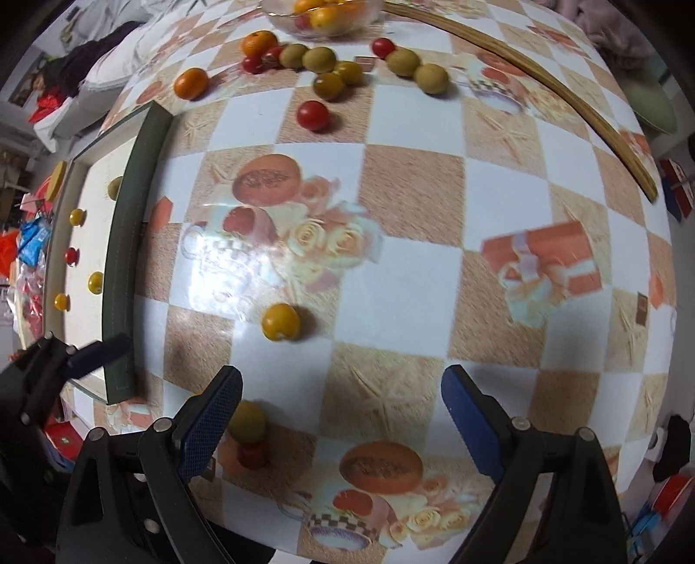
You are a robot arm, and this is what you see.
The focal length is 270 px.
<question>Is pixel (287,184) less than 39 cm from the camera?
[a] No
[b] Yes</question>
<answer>[b] Yes</answer>
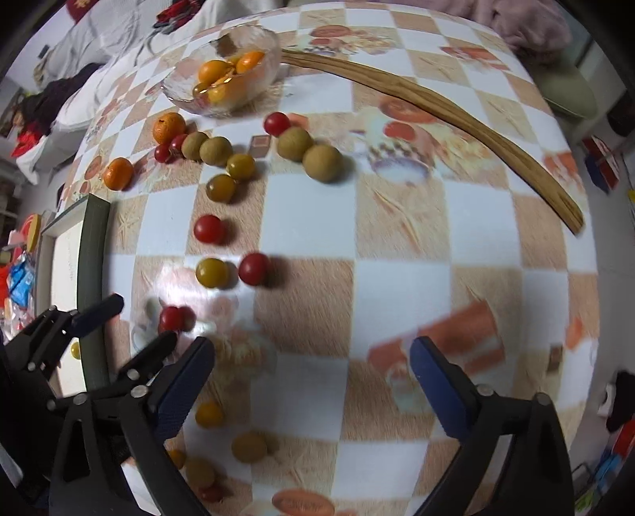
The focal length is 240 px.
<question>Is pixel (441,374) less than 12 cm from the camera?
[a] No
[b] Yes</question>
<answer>[b] Yes</answer>
